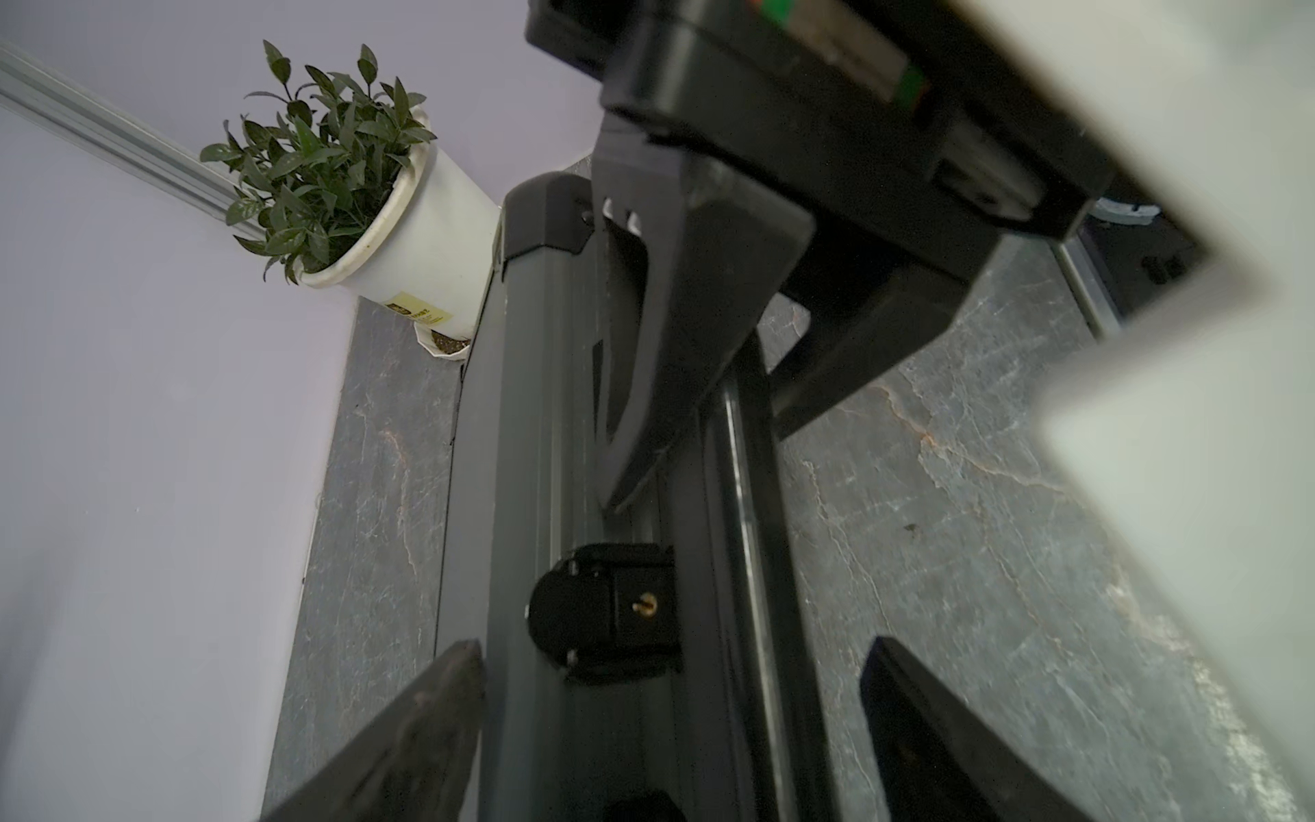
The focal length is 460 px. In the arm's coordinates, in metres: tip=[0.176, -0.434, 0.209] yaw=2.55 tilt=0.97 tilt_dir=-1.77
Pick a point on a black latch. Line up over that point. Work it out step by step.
Black latch: at (605, 612)
Where the gripper would land: (663, 665)
Offset right in the picture ≈ -0.007 m
Offset up in the picture ≈ 0.010 m
Picture right, in the arm's axes = (cos(yaw), sin(yaw)) = (cos(2.55), sin(2.55)) = (-0.830, 0.558)
Picture up, in the arm's axes = (-sin(yaw), cos(yaw)) = (-0.558, -0.830)
Move = offset right * picture right + offset up * picture up = -0.007 * (-0.830, 0.558) + 0.010 * (-0.558, -0.830) = (0.000, -0.012) m
Goal = tip + move = (0.176, -0.434) + (0.000, -0.012) = (0.176, -0.446) m
Distance to move = sqrt(0.000^2 + (-0.012)^2) = 0.012 m
Lined up already (within 0.02 m)? 0.012 < 0.02, so yes
